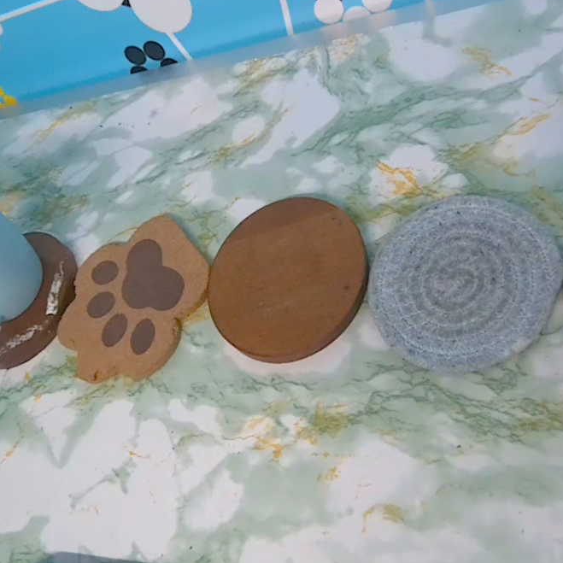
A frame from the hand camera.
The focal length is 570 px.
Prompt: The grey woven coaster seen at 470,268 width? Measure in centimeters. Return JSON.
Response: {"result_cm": 10.1}

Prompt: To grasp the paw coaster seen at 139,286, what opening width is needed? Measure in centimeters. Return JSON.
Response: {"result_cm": 11.6}

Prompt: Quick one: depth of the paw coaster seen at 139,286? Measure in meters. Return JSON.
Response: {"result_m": 0.426}

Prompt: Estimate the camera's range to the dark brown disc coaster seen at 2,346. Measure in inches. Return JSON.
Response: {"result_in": 17.7}

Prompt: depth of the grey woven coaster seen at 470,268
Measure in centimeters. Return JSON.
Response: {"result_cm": 33.5}

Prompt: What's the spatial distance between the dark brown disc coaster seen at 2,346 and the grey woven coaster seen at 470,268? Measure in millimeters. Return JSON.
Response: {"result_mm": 350}

